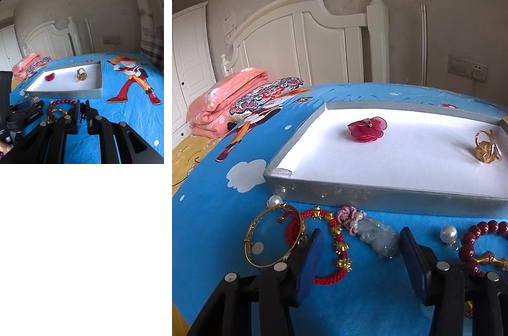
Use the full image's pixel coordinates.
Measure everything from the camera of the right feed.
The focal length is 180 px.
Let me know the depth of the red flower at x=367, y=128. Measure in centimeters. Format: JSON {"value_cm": 20.4}
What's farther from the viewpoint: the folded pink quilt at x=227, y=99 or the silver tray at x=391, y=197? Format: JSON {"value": "folded pink quilt"}
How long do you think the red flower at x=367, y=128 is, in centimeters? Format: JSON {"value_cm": 4.6}
